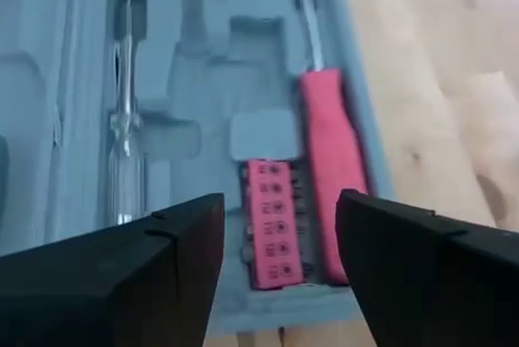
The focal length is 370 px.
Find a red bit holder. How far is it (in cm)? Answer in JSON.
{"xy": [278, 274], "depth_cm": 13.5}
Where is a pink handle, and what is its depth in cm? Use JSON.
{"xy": [337, 166], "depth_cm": 14.9}
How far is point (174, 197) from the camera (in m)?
0.15
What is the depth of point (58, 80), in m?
0.16
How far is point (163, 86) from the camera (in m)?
0.16
